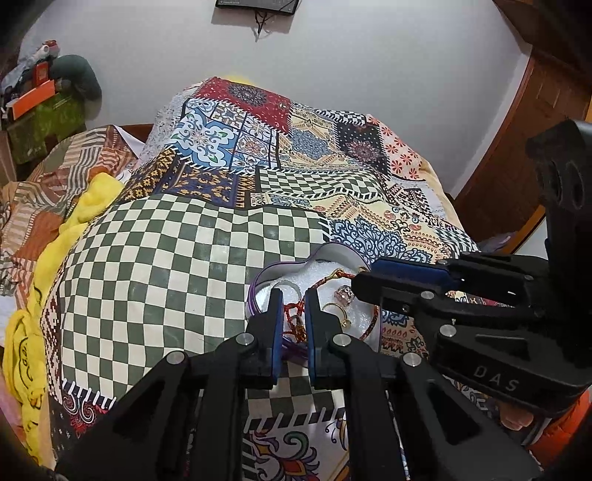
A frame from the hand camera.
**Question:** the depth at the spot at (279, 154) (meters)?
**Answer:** 0.428 metres

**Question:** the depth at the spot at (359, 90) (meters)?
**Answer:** 1.128 metres

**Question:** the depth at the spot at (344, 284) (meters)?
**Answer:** 0.173 metres

